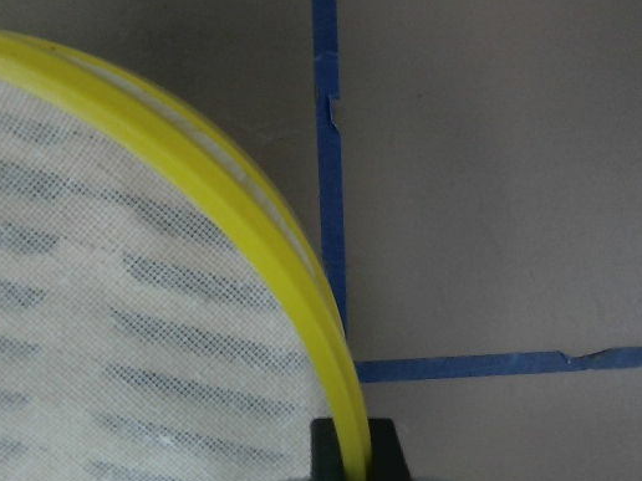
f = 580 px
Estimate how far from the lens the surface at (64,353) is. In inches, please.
6.4 inches
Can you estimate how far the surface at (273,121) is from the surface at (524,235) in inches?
4.7 inches
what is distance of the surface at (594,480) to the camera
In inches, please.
10.8 inches
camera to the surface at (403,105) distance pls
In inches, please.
9.6 inches
